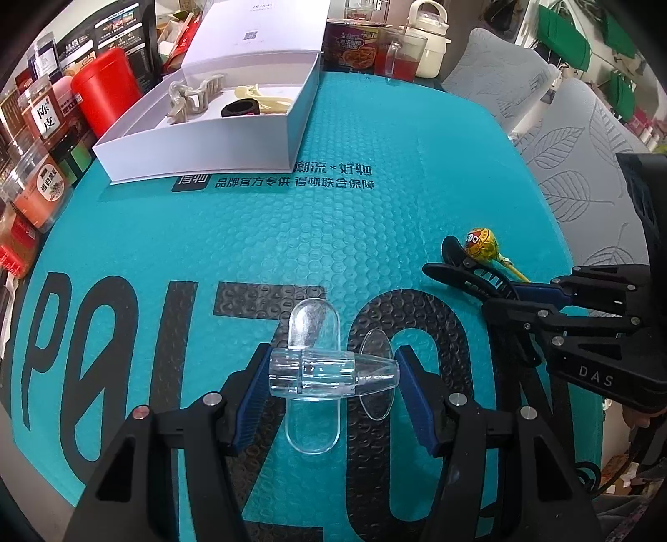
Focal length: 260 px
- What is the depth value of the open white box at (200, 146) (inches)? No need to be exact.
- 7 inches
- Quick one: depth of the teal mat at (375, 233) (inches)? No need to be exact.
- 7 inches
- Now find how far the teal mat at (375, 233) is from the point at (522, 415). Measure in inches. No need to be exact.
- 6 inches
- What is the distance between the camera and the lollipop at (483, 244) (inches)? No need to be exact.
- 6 inches
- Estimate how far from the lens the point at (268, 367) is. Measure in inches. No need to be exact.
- 4 inches
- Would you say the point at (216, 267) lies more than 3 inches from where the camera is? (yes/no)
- Yes
